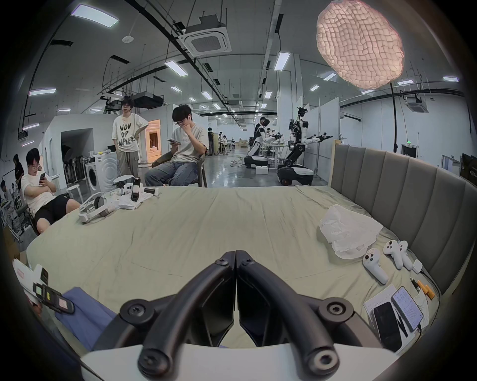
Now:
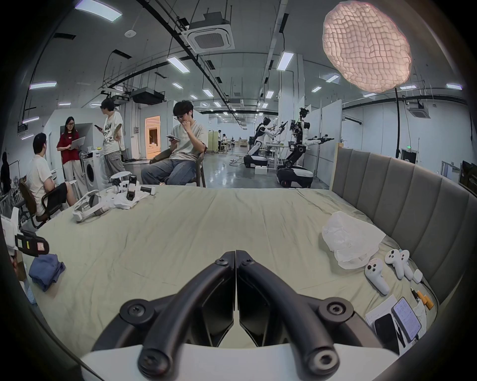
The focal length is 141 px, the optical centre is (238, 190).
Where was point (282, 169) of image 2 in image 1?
[282, 168]
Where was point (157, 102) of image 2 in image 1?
[156, 105]
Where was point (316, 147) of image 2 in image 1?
[315, 146]
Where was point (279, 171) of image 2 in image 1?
[280, 170]
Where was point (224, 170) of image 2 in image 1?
[226, 171]
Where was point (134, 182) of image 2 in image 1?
[138, 184]
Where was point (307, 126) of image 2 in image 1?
[305, 125]
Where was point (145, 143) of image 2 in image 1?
[146, 147]
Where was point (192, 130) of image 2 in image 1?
[193, 132]
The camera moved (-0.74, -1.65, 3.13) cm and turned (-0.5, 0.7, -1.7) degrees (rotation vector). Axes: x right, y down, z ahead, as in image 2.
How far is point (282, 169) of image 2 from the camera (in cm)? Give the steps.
In image 1: (282, 168)
Lens distortion: small
Without the rotation = (282, 168) rotated by (0.5, -0.7, 1.7) degrees = (281, 168)
Disparity in x = 281 - 282 = -1 px, too small to triangulate
Depth ≈ 252.8 cm
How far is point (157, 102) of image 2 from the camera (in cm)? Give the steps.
In image 1: (156, 105)
Lens distortion: too large to triangulate
Depth ≈ 556.7 cm
